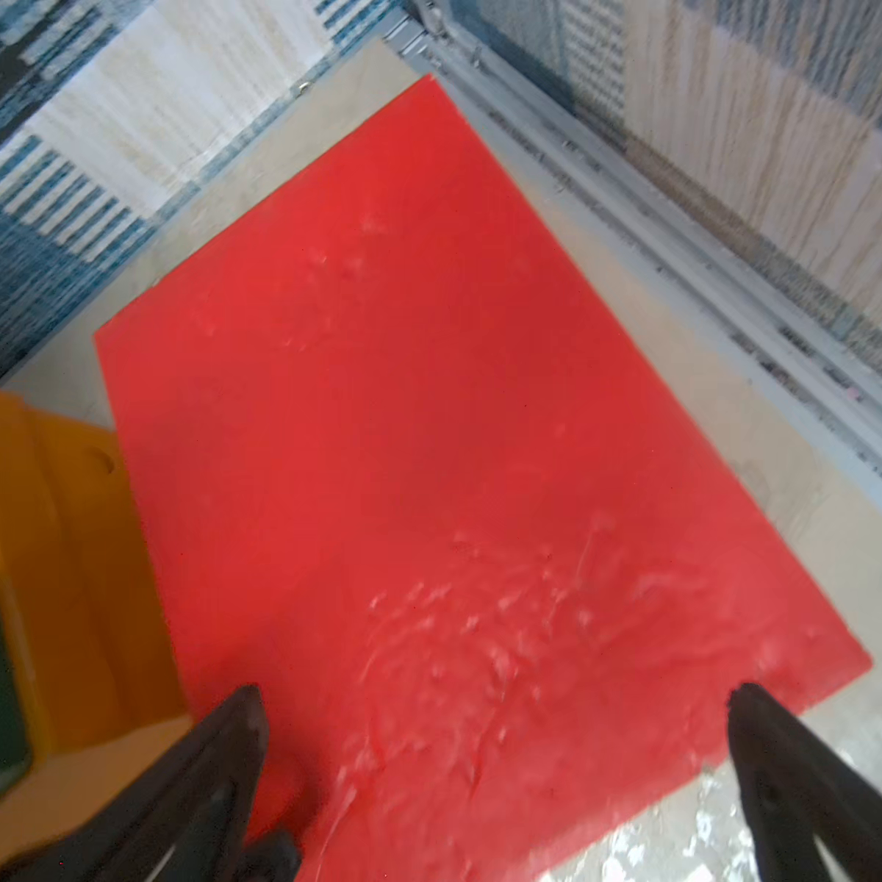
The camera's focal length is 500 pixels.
Are you pointing at the red lid located at x=448, y=420 closely enough that the miss is under 1 centimetre?
[A] No
[B] Yes
A
Going 8 centimetres along the direction the fingers point: short of the red lid located at x=448, y=420 still?
[A] Yes
[B] No
A
